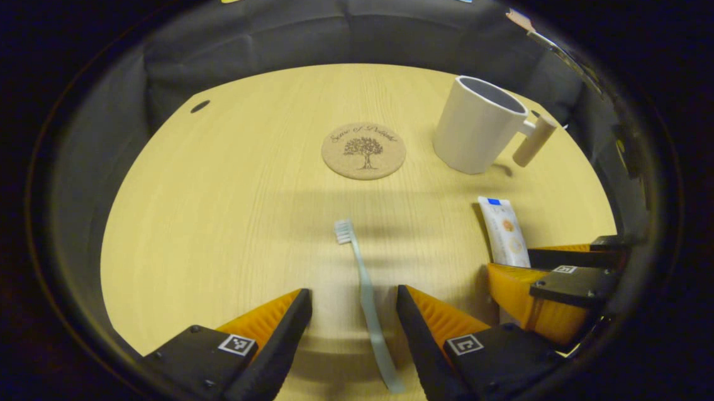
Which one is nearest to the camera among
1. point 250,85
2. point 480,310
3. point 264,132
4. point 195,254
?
point 480,310

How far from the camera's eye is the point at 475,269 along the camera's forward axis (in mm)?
158

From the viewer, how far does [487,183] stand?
0.696 feet

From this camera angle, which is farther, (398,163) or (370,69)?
(370,69)

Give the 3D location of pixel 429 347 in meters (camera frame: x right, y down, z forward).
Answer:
(0.037, 0.082, 0.068)

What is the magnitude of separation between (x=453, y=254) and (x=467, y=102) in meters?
0.168

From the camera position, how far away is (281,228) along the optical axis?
0.601 ft

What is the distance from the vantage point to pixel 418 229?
7.18 inches

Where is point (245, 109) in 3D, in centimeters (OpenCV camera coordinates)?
(-21.7, -20.7, 31.0)

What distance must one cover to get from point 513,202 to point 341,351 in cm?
26.8

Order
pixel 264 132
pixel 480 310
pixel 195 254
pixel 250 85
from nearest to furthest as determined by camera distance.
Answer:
pixel 480 310, pixel 195 254, pixel 264 132, pixel 250 85

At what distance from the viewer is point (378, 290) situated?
0.153m

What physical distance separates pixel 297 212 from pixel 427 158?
0.553ft

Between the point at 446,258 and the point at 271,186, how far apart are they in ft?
0.665

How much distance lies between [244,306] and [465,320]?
0.600 feet

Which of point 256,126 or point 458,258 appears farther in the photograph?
point 256,126

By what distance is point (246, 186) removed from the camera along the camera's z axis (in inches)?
8.28

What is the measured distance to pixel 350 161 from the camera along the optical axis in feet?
0.725

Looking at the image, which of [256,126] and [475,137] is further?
[256,126]

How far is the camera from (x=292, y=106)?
0.986 ft

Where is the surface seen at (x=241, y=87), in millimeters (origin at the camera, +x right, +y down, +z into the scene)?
(-308, -353, 388)

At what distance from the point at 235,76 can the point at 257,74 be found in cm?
10.2

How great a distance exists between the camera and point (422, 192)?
0.673 ft
